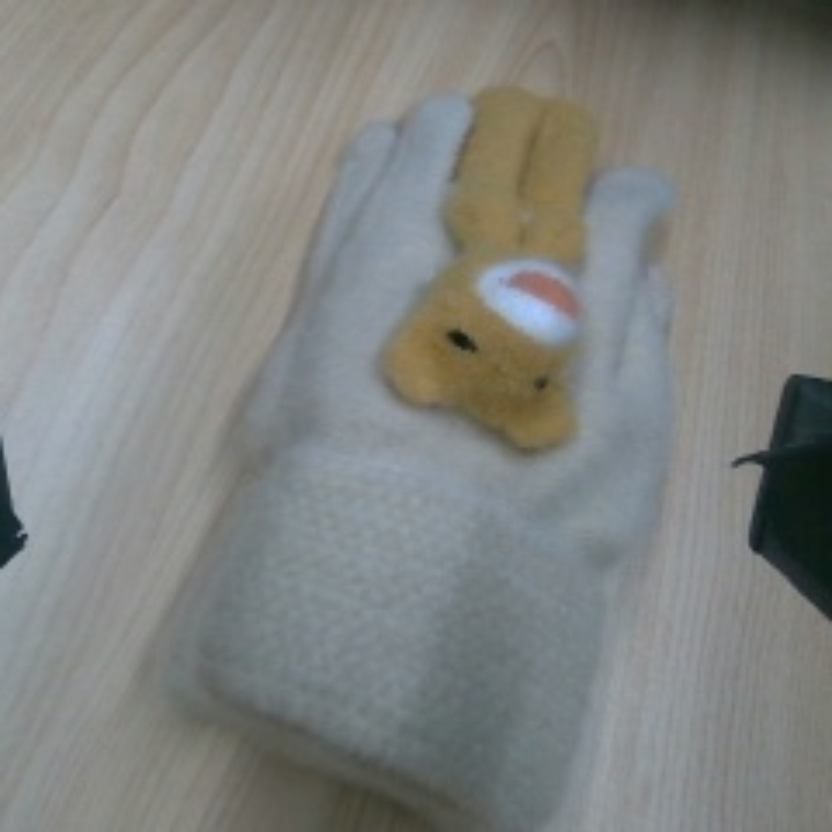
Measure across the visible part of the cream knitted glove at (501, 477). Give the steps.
Real span ≈ 9.4 cm
Edges: (256, 393), (649, 528)
Span in pixels = √((649 − 256)² + (528 − 393)²) = 416 px
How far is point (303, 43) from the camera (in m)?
0.263
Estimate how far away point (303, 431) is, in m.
0.155
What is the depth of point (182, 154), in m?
0.231
